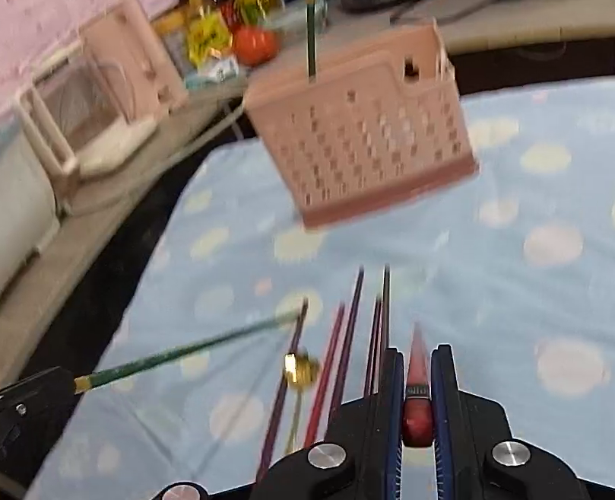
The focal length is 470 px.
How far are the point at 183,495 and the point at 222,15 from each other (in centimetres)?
123.1

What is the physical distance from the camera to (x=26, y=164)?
591 mm

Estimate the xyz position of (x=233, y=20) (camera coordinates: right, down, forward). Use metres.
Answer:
(-0.221, -0.589, 1.126)

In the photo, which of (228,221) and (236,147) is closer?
(228,221)

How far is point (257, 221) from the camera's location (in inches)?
21.41

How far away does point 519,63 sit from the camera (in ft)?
2.39

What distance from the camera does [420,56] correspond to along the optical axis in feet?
1.39

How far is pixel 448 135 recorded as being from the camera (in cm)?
41.6

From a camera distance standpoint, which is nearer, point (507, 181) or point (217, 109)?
point (507, 181)

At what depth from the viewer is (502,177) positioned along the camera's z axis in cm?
41.5

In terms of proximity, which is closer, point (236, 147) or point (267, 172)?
point (267, 172)

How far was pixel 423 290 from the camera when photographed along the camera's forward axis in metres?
0.36

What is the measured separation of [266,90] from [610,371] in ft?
1.26

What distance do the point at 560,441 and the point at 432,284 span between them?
164 mm

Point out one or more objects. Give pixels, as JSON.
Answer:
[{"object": "red chopstick", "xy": [416, 383]}]

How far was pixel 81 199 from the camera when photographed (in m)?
0.72

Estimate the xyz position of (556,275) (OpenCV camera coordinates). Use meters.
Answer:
(0.179, 0.019, 0.306)

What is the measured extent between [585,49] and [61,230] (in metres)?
0.92
